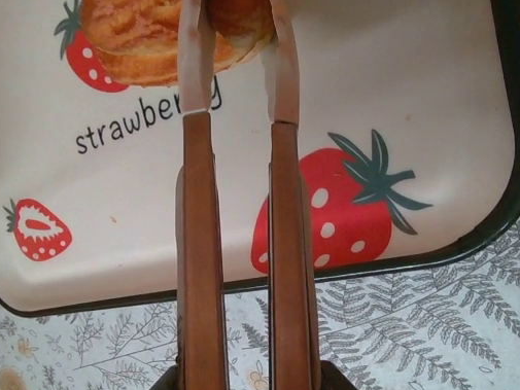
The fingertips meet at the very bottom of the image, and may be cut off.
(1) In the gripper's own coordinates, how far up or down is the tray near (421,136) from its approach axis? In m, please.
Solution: 0.039 up
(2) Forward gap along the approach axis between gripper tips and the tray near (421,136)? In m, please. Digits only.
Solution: 0.099
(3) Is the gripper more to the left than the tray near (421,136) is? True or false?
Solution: True.
